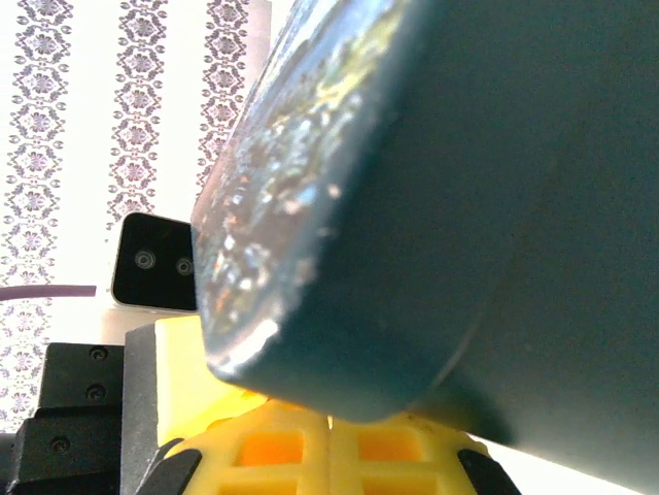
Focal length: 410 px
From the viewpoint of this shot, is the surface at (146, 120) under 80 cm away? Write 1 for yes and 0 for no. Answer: 1
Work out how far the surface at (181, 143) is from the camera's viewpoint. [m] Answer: 0.677 m
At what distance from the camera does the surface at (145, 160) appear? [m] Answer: 0.657 m
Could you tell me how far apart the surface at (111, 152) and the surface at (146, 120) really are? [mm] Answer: 76 mm
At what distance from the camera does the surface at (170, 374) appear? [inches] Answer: 4.2 in
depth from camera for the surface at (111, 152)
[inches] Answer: 25.2 in
